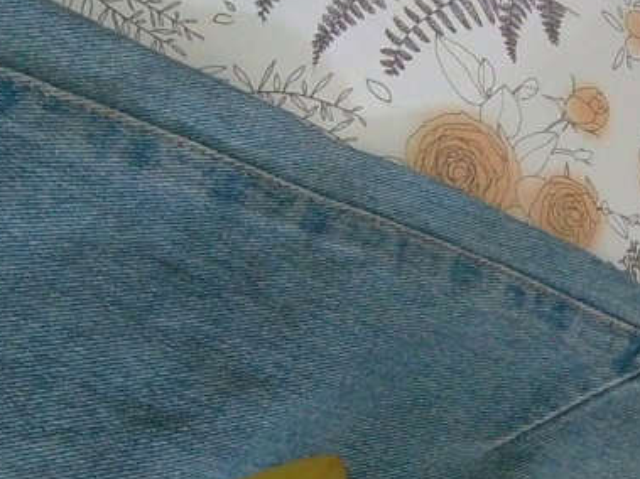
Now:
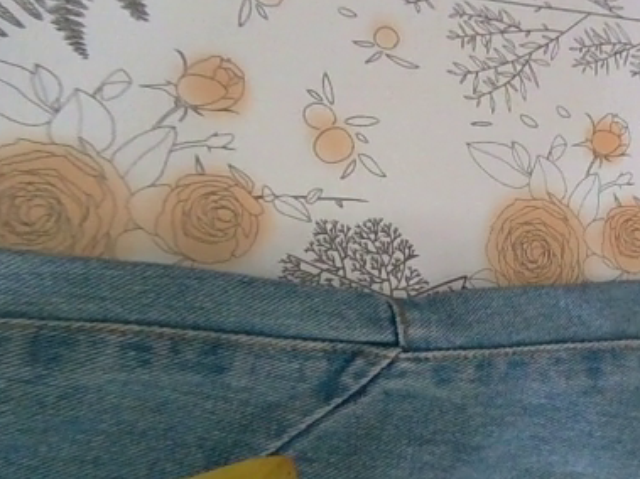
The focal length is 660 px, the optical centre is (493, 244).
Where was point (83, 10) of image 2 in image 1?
[520, 25]
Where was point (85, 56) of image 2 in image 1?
[514, 60]
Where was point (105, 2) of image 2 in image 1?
[535, 23]
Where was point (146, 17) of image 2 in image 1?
[557, 43]
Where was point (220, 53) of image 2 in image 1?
[597, 86]
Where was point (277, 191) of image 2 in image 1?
[611, 207]
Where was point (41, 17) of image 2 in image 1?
[494, 22]
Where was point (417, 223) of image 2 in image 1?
out of view
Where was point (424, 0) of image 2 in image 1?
out of view
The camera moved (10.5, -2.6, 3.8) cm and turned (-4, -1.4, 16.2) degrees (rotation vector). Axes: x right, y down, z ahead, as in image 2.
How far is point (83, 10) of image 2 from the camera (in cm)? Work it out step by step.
Match in image 1: (520, 25)
Lens distortion: small
Without the rotation = (520, 25) rotated by (4, 1.4, -16.2) degrees = (466, -28)
Parallax in x = 466 - 83 = 383 px
Pixels from centre = 466 - 493 = -27 px
Depth = (focal length · move right - pixels from centre · move ahead) / parallax = (660 · 10.5 - (-27) · 3.8) / 383 = (6930 - (-102.6)) / 383 = 7032.6 / 383 = 18.4 cm
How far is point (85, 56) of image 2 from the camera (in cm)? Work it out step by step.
Match in image 1: (514, 60)
Lens distortion: small
Without the rotation = (514, 60) rotated by (4, 1.4, -16.2) degrees = (471, 9)
Parallax in x = 471 - 85 = 386 px
Pixels from centre = 471 - 493 = -22 px
Depth = (focal length · move right - pixels from centre · move ahead) / parallax = (660 · 10.5 - (-22) · 3.8) / 386 = (6930 - (-83.6)) / 386 = 7013.6 / 386 = 18.2 cm
